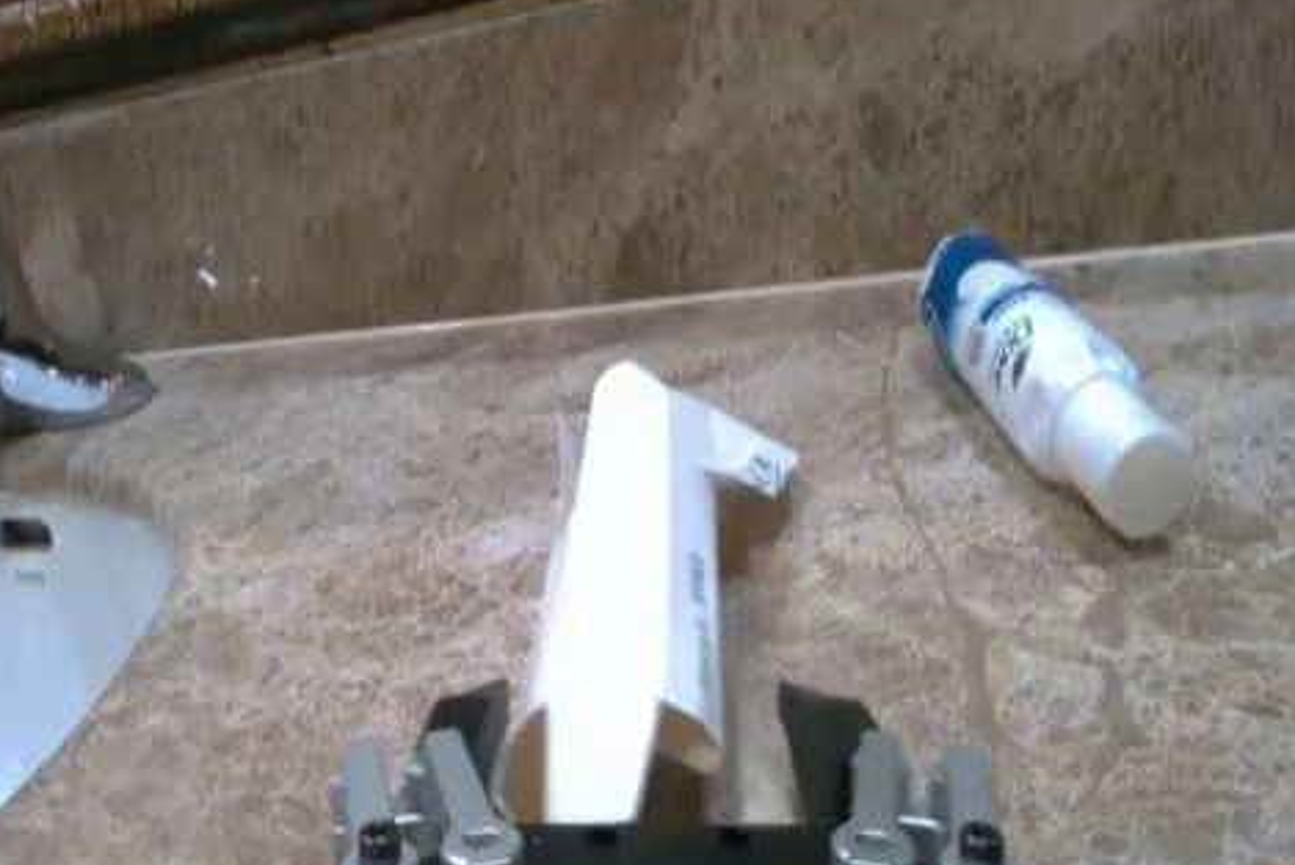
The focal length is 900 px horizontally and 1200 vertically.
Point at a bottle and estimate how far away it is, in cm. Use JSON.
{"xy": [1056, 385], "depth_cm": 27.8}
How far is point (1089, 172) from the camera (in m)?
0.407
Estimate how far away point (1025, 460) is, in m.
0.308
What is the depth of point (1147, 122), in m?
0.394
